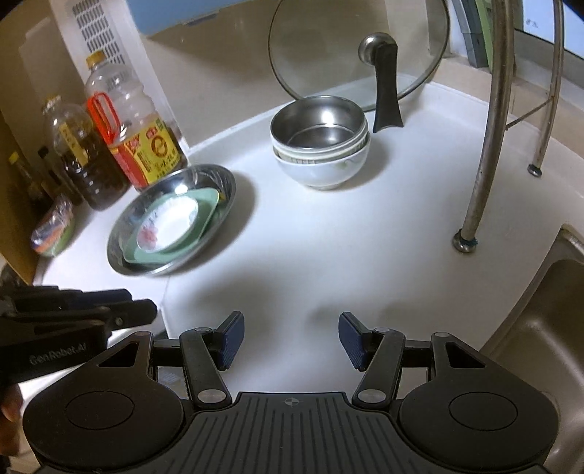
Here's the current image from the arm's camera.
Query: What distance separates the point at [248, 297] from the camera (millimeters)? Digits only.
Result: 280
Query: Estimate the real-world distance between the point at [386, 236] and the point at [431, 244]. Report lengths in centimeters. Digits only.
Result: 5.2
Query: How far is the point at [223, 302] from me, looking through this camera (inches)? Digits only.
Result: 11.1
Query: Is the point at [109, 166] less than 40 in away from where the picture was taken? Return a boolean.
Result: True
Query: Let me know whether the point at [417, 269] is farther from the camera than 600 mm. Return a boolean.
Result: False
